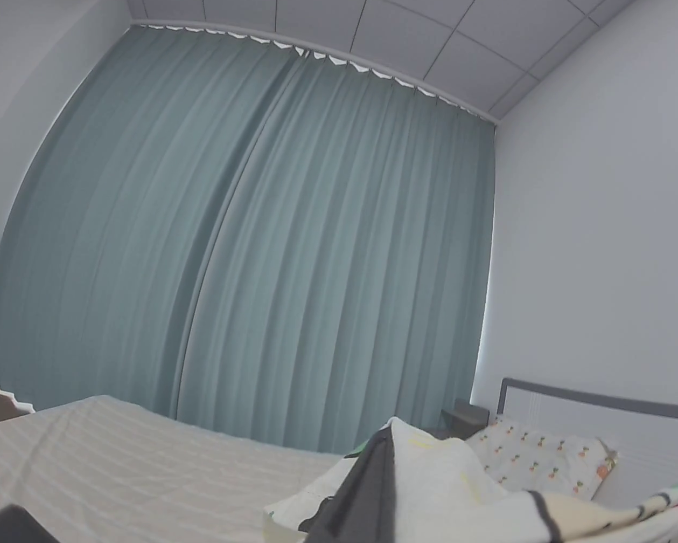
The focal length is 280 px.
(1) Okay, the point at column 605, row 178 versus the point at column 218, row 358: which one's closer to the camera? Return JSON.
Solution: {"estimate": "point at column 605, row 178"}
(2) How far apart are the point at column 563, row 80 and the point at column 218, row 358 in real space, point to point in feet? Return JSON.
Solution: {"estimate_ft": 8.7}
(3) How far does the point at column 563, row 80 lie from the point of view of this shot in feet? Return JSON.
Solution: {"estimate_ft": 4.0}
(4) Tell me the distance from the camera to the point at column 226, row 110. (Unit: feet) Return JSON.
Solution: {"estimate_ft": 5.4}
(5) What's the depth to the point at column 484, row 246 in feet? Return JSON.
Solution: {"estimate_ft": 5.7}
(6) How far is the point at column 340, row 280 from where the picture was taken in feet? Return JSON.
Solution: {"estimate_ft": 5.0}
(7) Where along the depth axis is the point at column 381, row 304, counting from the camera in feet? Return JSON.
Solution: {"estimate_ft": 5.1}
